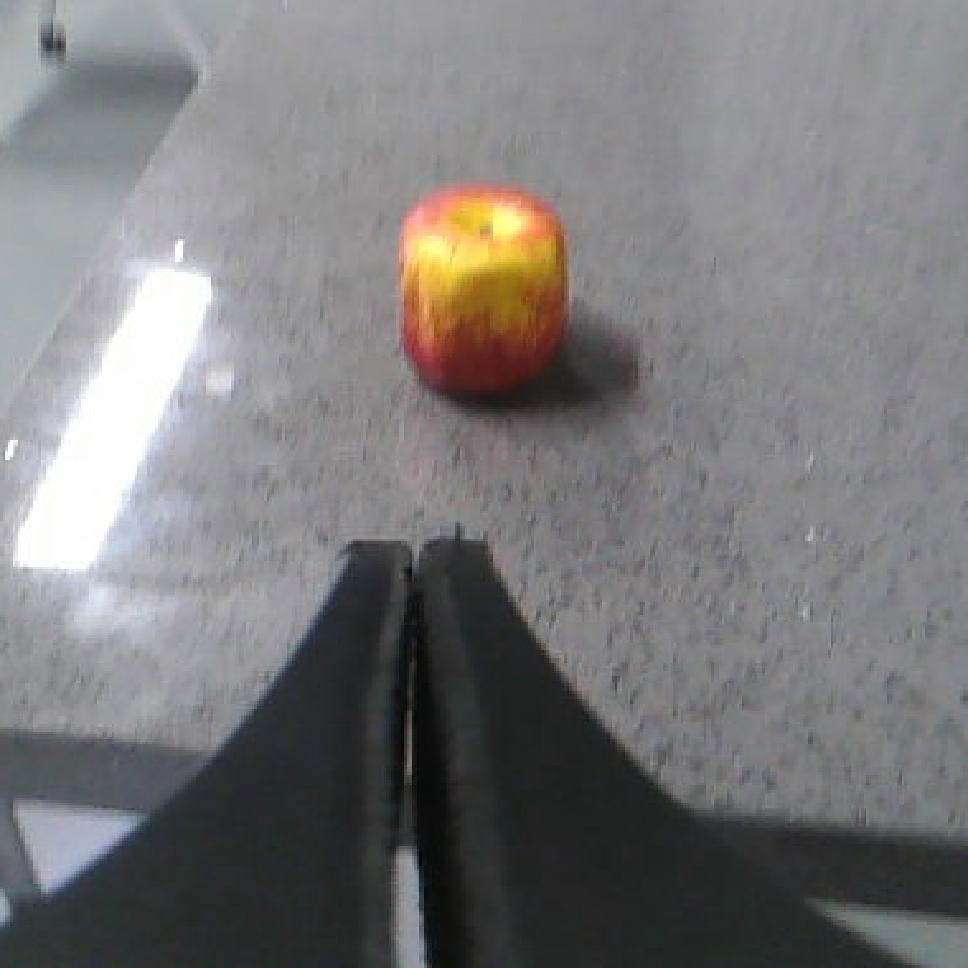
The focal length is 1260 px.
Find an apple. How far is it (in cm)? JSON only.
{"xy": [484, 245], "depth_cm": 44.8}
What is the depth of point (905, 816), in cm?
34.0
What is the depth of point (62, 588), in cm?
40.0
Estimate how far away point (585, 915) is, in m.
0.067
